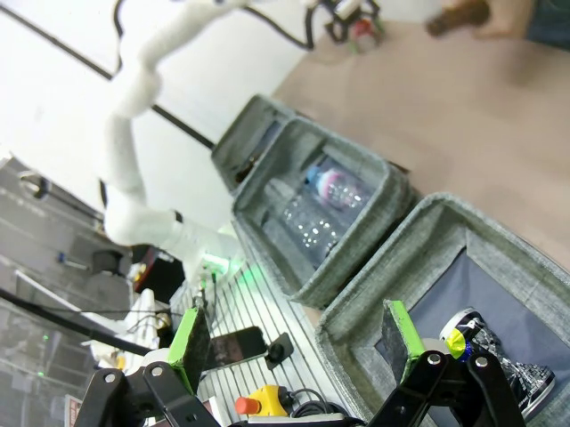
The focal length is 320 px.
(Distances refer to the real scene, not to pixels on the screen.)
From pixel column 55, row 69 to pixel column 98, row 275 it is 303.0 cm.
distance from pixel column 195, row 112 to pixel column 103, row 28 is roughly 57.4 cm
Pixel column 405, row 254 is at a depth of 34.4 cm.
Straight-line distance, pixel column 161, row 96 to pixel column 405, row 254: 125.0 cm.
